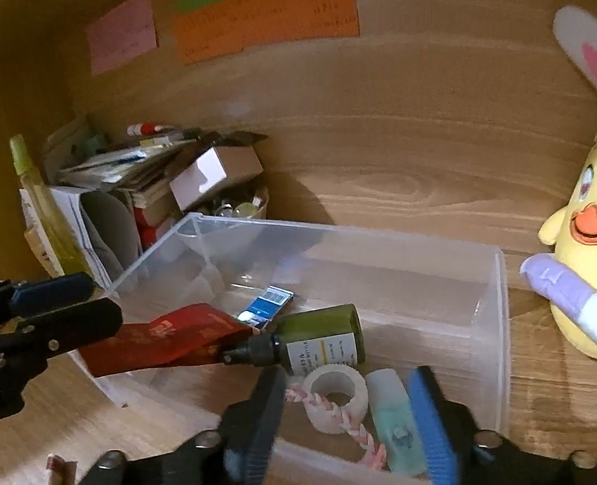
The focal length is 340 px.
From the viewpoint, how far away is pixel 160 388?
0.232m

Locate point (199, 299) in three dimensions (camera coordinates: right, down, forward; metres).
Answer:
(-0.092, 0.050, 0.300)

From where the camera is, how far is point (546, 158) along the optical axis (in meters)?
0.235

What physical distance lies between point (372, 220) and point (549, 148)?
7.73 inches

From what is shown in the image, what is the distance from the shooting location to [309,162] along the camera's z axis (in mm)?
347

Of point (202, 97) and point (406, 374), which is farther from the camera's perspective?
point (202, 97)

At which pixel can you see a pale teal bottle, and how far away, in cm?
(397, 430), 16.0 cm

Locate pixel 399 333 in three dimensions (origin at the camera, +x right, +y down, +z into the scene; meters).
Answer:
(0.076, 0.069, 0.239)

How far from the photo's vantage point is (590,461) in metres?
0.044

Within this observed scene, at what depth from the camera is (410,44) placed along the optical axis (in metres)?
0.243

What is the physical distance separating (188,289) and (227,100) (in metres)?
0.205

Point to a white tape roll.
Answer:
(337, 400)

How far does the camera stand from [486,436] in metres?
0.065

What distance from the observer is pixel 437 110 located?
0.264 m

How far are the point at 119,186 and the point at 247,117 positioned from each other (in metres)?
0.151

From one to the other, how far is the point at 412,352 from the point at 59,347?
0.720 feet

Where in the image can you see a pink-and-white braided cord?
(356, 430)

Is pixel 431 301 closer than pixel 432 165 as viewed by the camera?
Yes

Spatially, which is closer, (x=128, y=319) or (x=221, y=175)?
(x=128, y=319)

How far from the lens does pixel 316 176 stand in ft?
1.155
